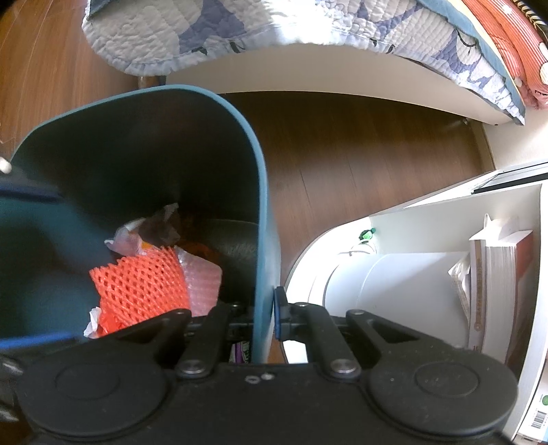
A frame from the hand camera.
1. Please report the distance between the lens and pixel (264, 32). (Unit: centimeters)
12.2 centimeters.
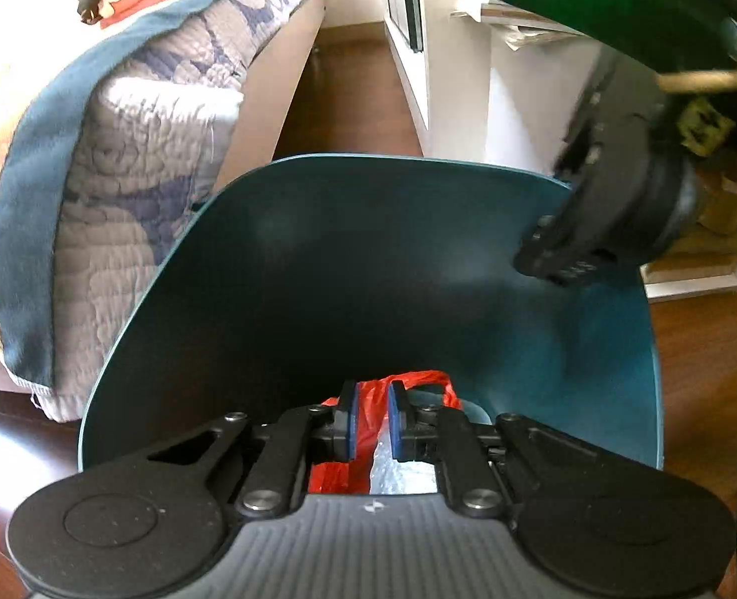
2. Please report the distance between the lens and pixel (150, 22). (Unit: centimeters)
17.4 centimeters.
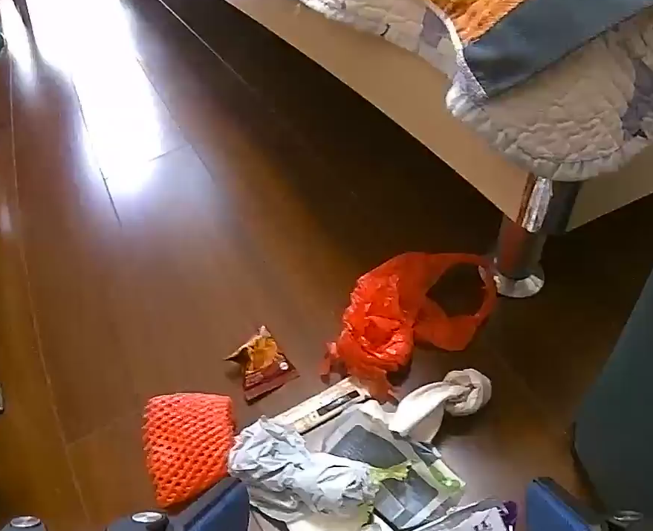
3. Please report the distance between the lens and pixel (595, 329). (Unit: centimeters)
55.0 centimeters.
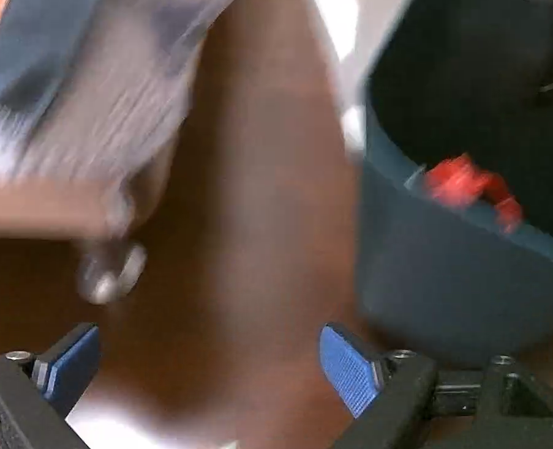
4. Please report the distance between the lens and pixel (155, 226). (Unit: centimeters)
53.8 centimeters.
